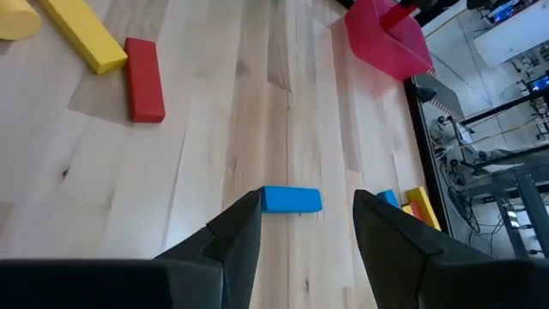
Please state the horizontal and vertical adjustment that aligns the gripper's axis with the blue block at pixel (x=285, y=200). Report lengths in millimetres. The gripper should go 4 mm to the left and 85 mm down.
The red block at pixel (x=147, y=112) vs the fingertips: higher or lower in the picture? The red block at pixel (x=147, y=112) is higher in the picture.
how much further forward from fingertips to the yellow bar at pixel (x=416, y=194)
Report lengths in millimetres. Around 302 mm to go.
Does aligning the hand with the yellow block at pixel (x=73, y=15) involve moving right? no
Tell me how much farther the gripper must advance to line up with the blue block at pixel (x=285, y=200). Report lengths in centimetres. It's 15 cm.
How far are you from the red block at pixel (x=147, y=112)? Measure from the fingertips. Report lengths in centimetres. I'd put it at 18 cm.
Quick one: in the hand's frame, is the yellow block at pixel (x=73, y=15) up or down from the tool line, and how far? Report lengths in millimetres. Move 83 mm up.
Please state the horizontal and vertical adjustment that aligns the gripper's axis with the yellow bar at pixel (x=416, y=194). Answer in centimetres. The sideways and vertical offset from the gripper's axis to the yellow bar at pixel (x=416, y=194) is 21 cm to the right and 16 cm down.
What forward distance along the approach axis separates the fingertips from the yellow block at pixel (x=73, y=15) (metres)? Around 0.15 m to go.
